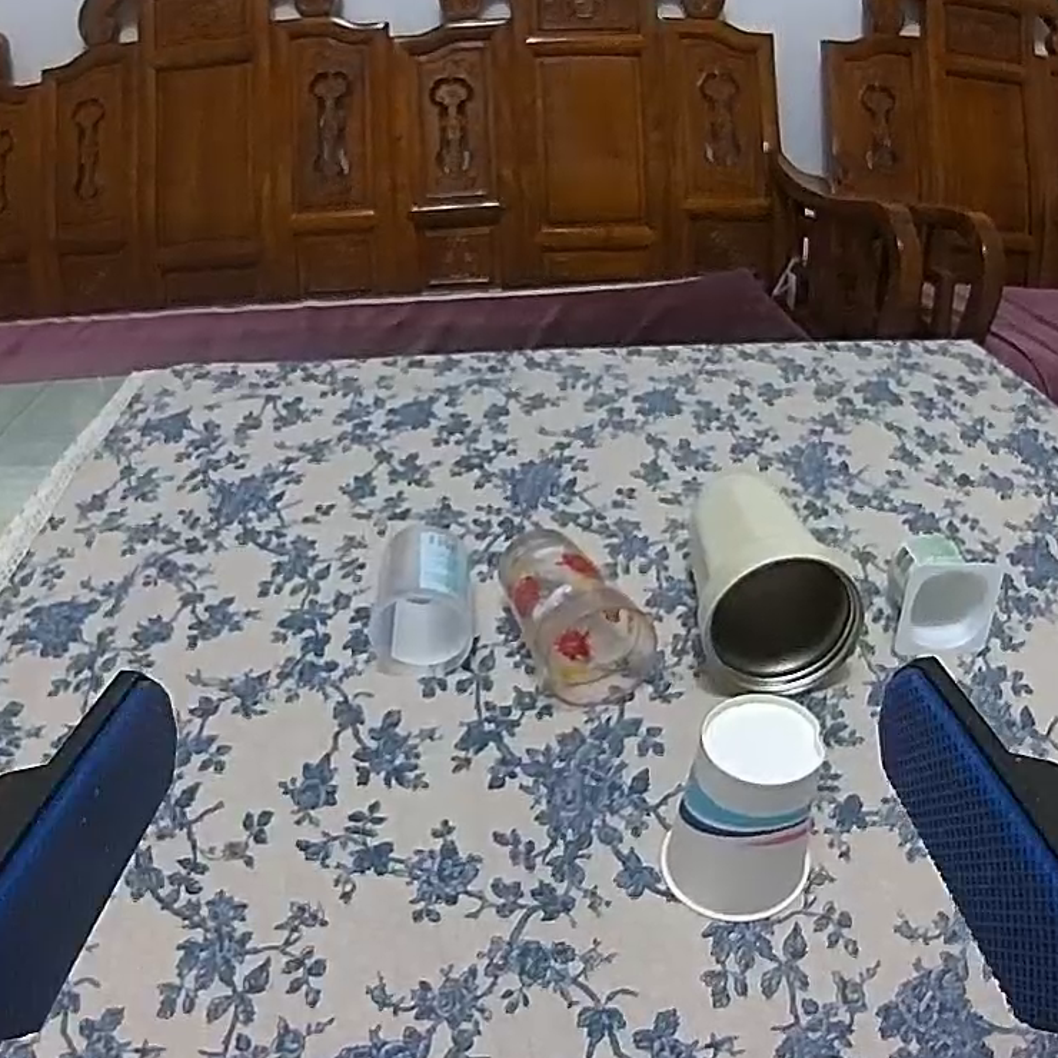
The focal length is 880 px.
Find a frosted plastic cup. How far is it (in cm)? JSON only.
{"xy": [425, 618], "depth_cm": 49.1}
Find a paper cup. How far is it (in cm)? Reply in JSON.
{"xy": [734, 857], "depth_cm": 32.2}
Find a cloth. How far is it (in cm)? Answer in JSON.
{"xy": [392, 1000], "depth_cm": 30.1}
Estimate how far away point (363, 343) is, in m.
1.313
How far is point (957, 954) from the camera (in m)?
0.301
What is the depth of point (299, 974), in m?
0.310
